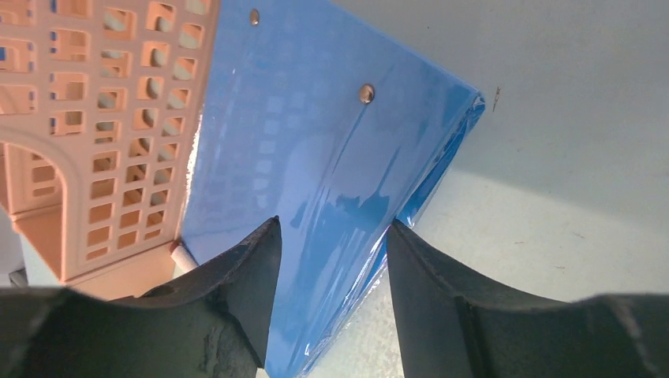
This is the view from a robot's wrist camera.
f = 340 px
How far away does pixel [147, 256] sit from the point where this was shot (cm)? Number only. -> 30.2
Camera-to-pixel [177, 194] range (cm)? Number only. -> 28.3
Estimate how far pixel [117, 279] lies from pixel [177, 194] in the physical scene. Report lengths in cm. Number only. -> 9.0
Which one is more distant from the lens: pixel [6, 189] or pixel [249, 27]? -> pixel [6, 189]
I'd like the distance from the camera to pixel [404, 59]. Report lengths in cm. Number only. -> 16.2
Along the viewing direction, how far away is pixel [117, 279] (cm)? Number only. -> 28.8
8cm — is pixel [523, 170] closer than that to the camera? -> no
